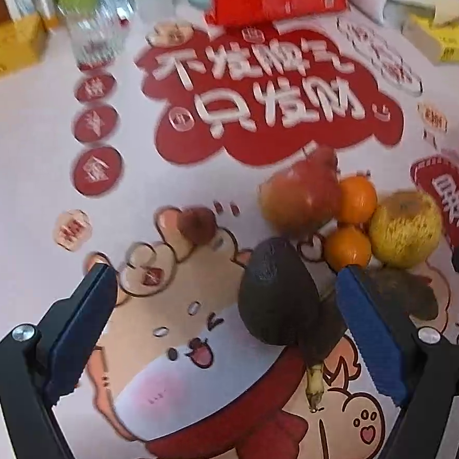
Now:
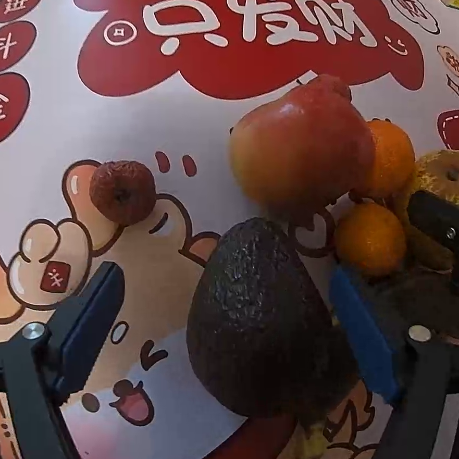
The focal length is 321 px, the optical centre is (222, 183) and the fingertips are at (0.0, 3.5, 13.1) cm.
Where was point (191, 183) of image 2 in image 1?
[236, 220]
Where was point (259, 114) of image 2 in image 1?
[275, 178]
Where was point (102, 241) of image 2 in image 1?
[183, 255]
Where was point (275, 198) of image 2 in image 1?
[288, 228]
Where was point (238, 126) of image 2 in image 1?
[264, 185]
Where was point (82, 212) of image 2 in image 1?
[169, 238]
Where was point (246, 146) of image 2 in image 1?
[268, 197]
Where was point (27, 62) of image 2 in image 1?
[116, 138]
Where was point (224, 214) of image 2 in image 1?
[257, 238]
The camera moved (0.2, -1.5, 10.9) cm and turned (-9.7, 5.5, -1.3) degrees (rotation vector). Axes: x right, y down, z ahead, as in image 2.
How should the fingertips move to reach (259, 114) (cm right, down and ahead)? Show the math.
Match in image 1: (275, 178)
Lens distortion: too large to triangulate
Depth ≈ 13.5 cm
Right of the camera = (x − centre x) × depth / focal length = (259 − 222) × 13.5 / 321 = 1.6 cm
Down from the camera = (y − centre y) × depth / focal length = (114 − 183) × 13.5 / 321 = -2.9 cm
From the fingertips = (right, down, depth) − fingertips = (1.6, -2.9, 13.5) − (0.0, 3.5, 13.1) = (1.6, -6.4, 0.4) cm
If I closed now, would that point be between the fingertips? no
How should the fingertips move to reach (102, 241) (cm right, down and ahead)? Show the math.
Match in image 1: (183, 255)
Lens distortion: too large to triangulate
Depth ≈ 15.0 cm
Right of the camera ≈ -6.0 cm
Down from the camera ≈ 2.9 cm
From the fingertips = (right, down, depth) − fingertips = (-6.0, 2.9, 15.0) − (0.0, 3.5, 13.1) = (-6.0, -0.6, 1.9) cm
If I closed now, would that point be between the fingertips? no
